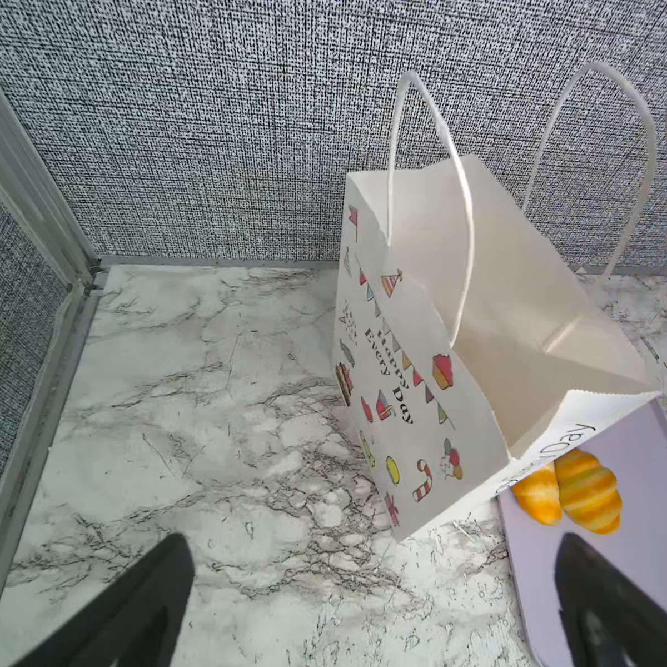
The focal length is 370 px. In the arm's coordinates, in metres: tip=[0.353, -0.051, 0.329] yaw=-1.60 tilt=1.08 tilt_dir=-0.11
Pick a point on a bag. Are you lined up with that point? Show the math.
Bag: pixel (481, 418)
Where the gripper would land, going straight down: (314, 604)
Error right in the image ≈ 0.071 m
Error up in the image ≈ 0.068 m
Image right, in the arm's axes = (cos(yaw), sin(yaw)) = (cos(-1.60), sin(-1.60)) = (-0.029, -1.000)
Image up, in the arm's axes = (-sin(yaw), cos(yaw)) = (1.000, -0.029)
Move = error right × image right + error up × image up = 0.071 × (-0.029, -1.000) + 0.068 × (1.000, -0.029) = (0.066, -0.073) m
New position = tip + move = (0.353, -0.051) + (0.066, -0.073) = (0.419, -0.124) m
Length of the move = √(0.066² + (-0.073)²) = 0.098 m
Lined up (within 0.02 m)? 0.098 ≥ 0.02, so no
